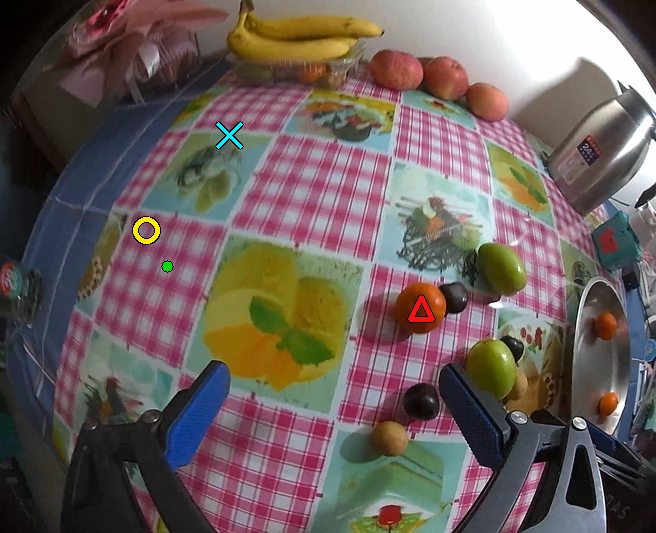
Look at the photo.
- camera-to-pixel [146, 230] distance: 19.4 centimetres.
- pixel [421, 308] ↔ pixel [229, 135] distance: 26.8 centimetres.
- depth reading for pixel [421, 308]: 16.3 centimetres.
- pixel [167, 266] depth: 18.7 centimetres.
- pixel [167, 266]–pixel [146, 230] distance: 5.4 centimetres.
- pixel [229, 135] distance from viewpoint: 23.2 centimetres.
